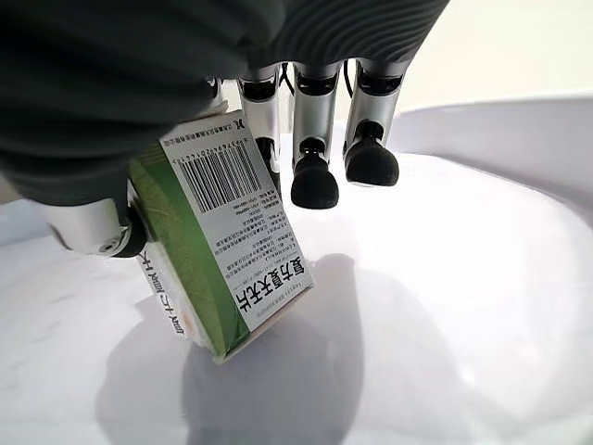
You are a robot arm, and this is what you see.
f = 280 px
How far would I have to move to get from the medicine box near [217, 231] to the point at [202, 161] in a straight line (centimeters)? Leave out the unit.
2.1
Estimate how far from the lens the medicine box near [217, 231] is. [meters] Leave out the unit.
0.081
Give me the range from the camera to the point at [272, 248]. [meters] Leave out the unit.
0.090
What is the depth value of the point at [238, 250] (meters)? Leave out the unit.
0.084
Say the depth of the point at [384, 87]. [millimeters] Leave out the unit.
90
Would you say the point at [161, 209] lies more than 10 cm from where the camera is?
no
